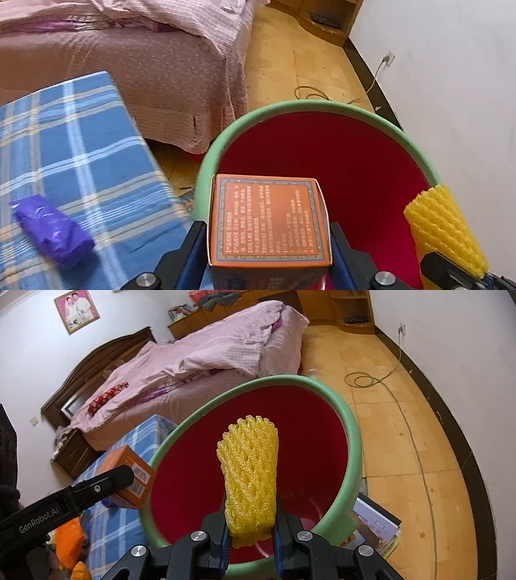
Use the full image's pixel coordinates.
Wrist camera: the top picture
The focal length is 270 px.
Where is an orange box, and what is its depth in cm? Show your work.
Pixel: (269, 224)
Endpoints: (207, 234), (329, 231)
Apparent size = √((329 − 207)² + (234 − 231)²) = 122 px
Real size ≈ 5.0 cm
Distance = focal length × real size ÷ apparent size = 270 × 5.0 ÷ 122 = 11.1 cm
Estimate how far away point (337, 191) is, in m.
0.347
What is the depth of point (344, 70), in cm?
187.2
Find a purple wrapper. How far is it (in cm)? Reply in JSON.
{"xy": [52, 232], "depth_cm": 12.5}
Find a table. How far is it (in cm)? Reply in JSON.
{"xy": [52, 140], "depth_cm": 20.1}
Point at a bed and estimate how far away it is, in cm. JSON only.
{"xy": [97, 13], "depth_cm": 57.0}
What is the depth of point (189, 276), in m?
0.082
